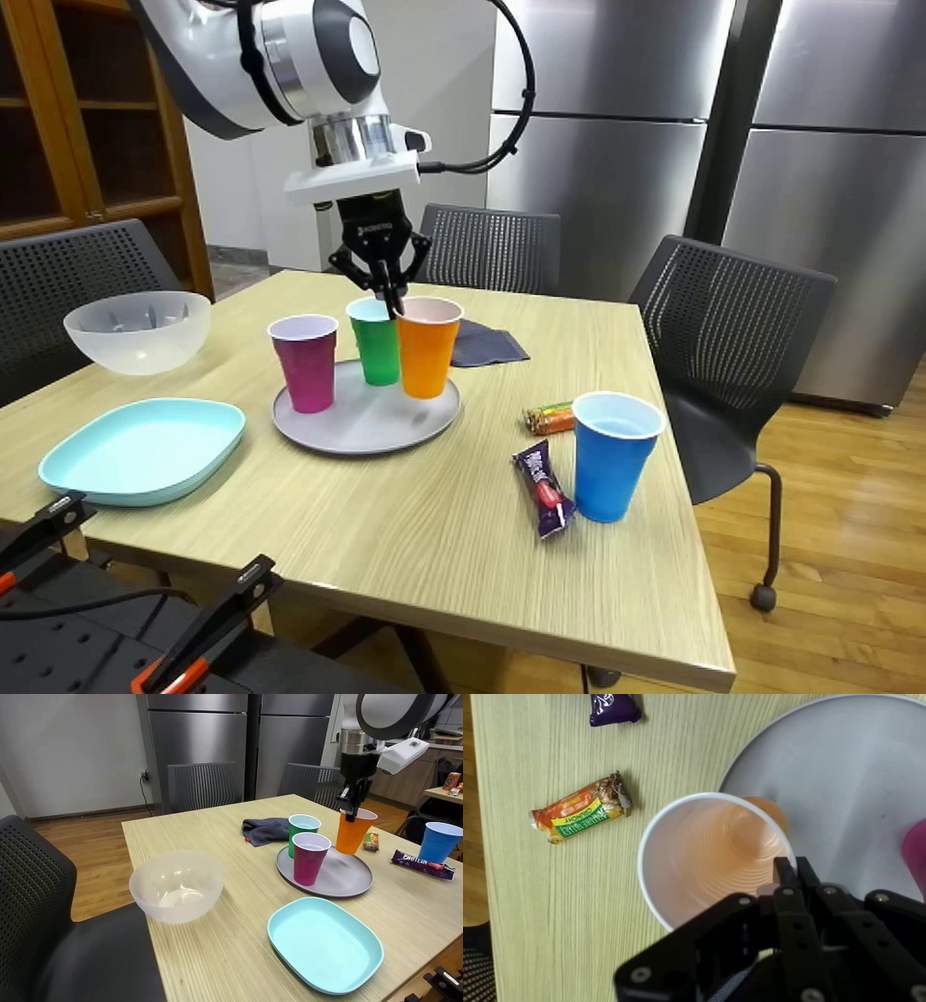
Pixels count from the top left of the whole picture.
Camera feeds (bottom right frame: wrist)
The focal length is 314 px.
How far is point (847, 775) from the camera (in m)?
0.291
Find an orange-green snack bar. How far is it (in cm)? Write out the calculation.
Pixel: (581, 809)
Edge pixels: (572, 793), (588, 827)
Span in pixels = sqrt((588 - 572)^2 + (827 - 793)^2) = 38 px
Actual span ≈ 4.0 cm
Distance from the camera = focal length * actual span / span in pixels = 314 * 4.0 / 38 = 33.1 cm
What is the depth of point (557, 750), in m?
0.348
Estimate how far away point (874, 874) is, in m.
0.309
